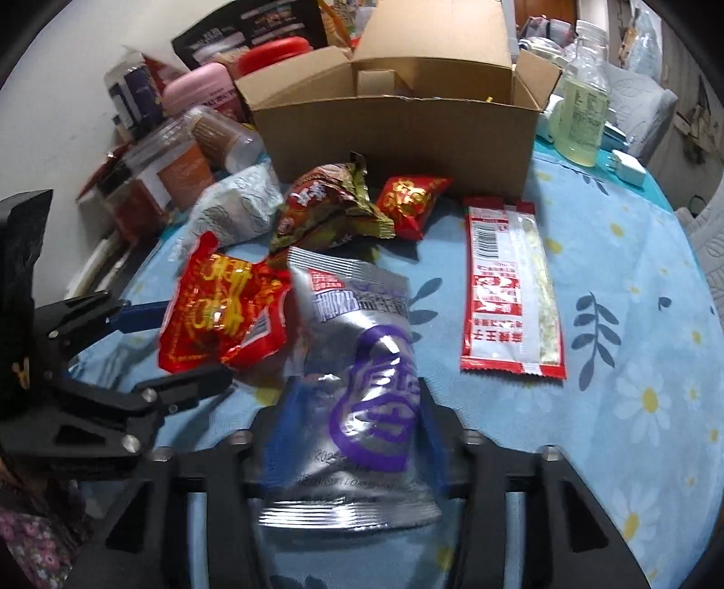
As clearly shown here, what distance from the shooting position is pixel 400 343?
0.334 feet

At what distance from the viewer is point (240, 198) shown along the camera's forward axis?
0.612 feet

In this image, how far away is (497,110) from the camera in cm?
12.4

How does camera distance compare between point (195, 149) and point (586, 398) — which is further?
point (195, 149)

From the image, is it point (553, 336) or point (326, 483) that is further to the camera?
point (553, 336)

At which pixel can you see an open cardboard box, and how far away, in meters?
(398, 136), 0.169 meters

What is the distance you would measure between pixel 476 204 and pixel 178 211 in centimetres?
29.5

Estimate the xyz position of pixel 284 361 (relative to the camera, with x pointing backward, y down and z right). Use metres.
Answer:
(-0.140, 0.027, -0.037)

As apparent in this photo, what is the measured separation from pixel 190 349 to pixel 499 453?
6.11 inches

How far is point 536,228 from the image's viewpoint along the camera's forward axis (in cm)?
15.8

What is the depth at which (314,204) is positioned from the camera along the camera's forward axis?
0.146 metres

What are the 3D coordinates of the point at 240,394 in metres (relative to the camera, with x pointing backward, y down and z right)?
(-0.138, 0.047, -0.063)

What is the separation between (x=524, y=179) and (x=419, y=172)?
0.082 meters

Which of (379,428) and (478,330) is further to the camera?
(478,330)

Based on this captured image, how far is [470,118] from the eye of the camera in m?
0.137

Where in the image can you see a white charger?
(627, 168)

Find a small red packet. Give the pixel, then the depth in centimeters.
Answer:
(412, 200), 16.4 centimeters

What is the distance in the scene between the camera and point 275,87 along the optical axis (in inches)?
8.20

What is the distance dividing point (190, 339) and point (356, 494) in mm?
120

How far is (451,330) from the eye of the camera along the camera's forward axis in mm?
139
